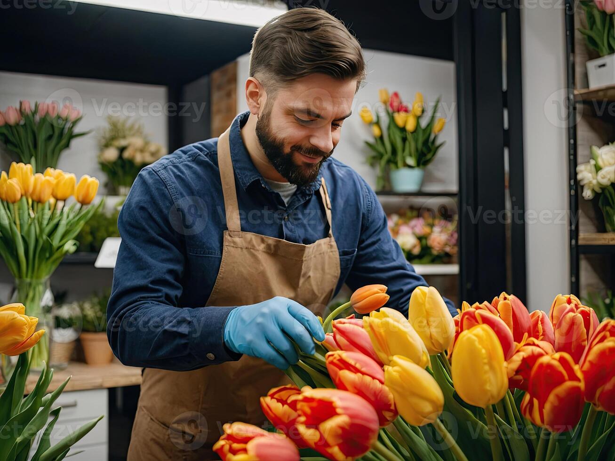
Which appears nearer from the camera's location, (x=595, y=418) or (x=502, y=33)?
(x=595, y=418)

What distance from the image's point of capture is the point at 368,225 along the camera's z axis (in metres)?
1.49

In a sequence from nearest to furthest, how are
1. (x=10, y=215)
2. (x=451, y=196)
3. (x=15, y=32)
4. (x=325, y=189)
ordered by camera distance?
1. (x=325, y=189)
2. (x=10, y=215)
3. (x=15, y=32)
4. (x=451, y=196)

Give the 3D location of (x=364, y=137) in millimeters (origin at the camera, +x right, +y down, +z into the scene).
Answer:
(261, -427, 2719)

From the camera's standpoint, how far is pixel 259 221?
1.31 metres

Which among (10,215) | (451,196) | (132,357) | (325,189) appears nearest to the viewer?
(132,357)

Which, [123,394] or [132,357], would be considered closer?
[132,357]

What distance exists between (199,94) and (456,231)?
1340 mm

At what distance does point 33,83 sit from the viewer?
2531mm

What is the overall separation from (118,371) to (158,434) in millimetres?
976

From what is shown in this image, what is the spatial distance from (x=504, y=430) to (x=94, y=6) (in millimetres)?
1895

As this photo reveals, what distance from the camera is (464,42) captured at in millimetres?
2393

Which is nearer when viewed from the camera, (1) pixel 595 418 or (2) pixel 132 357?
(1) pixel 595 418

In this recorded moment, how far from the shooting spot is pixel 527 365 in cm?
49

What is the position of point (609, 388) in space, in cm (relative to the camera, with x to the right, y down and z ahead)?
(23, 12, 44)

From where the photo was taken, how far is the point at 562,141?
235 centimetres

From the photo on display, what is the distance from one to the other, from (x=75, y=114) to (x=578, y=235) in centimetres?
201

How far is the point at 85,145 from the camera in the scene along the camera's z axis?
261 centimetres

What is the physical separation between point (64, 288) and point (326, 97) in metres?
1.88

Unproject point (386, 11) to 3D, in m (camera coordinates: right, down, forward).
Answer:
(0.36, -0.99, 2.69)

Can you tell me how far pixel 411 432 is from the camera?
51 cm

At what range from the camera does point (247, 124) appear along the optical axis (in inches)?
54.1

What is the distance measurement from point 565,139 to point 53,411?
218 centimetres
